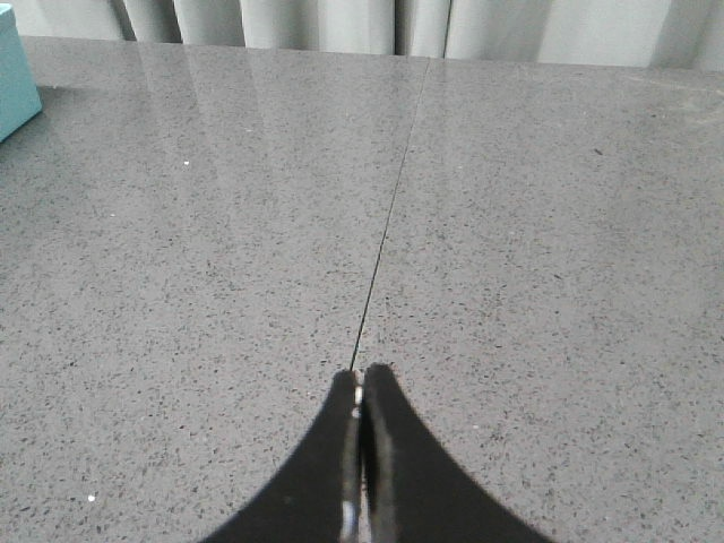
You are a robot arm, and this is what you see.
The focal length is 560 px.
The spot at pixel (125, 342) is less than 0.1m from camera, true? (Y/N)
N.

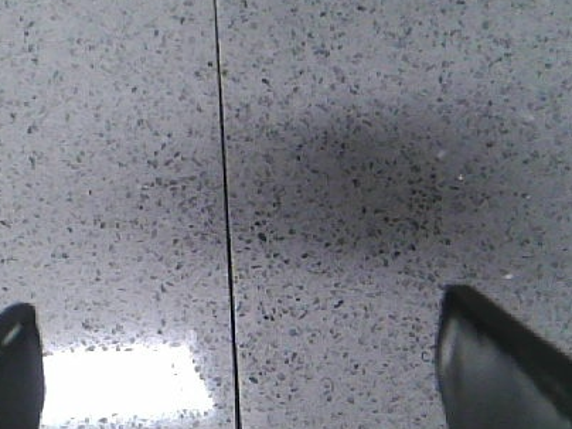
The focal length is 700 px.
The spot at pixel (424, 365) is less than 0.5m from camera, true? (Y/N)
Y.

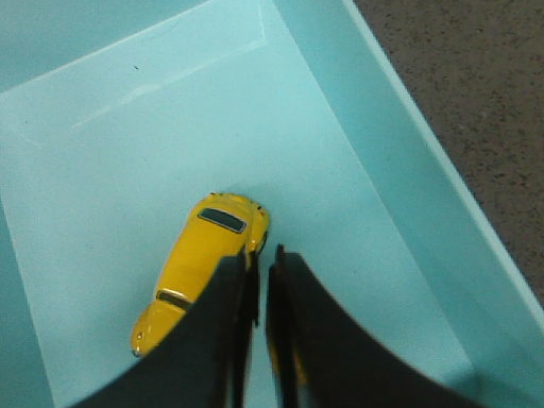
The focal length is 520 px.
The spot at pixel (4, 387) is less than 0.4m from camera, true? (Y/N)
Y.

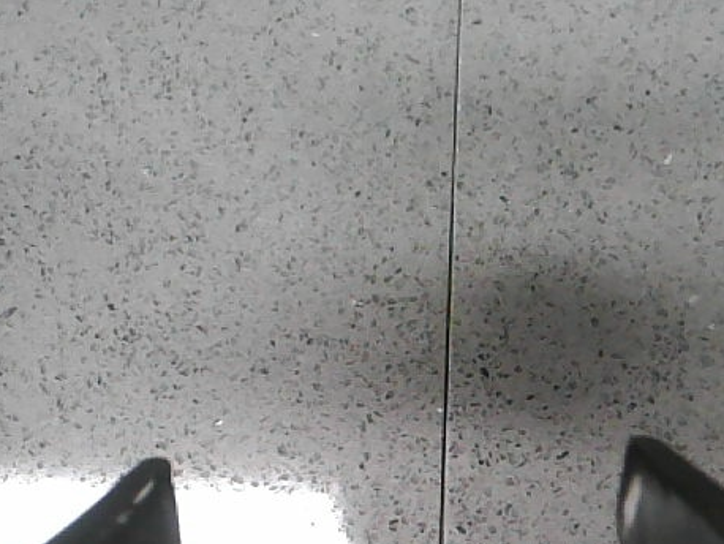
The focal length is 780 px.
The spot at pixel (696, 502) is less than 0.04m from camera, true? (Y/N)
N.

